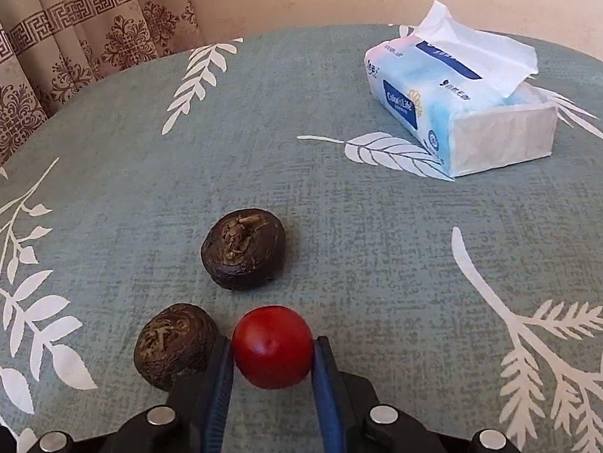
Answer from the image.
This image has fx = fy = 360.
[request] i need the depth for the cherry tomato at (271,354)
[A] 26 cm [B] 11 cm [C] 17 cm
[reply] [B]
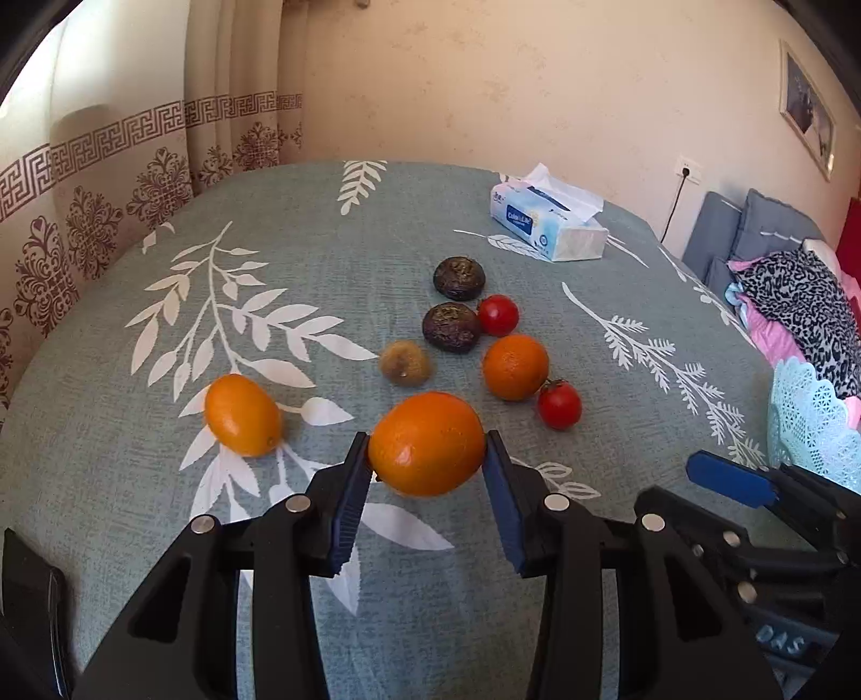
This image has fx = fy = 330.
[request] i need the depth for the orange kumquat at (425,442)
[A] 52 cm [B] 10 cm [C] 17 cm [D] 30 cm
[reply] [B]
